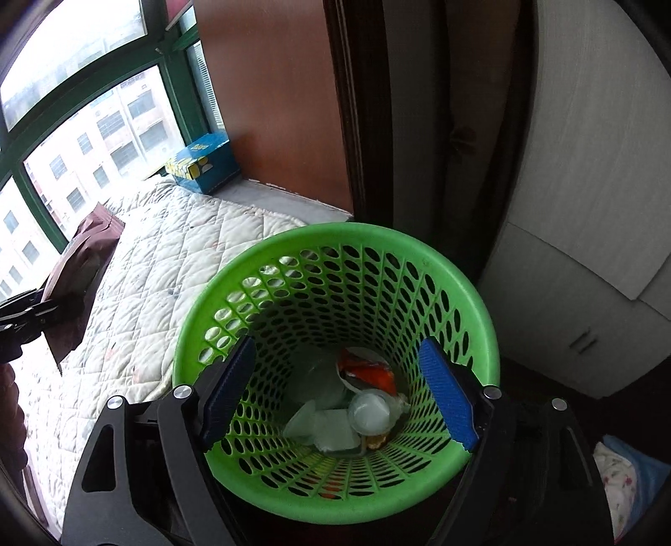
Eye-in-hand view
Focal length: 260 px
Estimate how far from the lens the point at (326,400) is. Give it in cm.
34.7 cm.
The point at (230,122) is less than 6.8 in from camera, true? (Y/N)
N.
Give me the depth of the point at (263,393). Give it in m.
0.305 m.
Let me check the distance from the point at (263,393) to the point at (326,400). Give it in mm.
96 mm.
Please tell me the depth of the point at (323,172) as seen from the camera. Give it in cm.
34.9 cm.
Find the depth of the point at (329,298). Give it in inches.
13.1 in.
